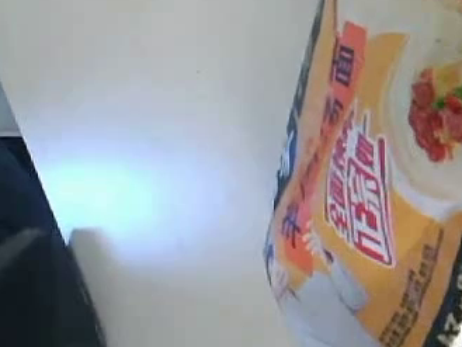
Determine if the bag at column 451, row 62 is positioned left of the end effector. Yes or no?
no
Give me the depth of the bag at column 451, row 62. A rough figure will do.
About 173 mm.
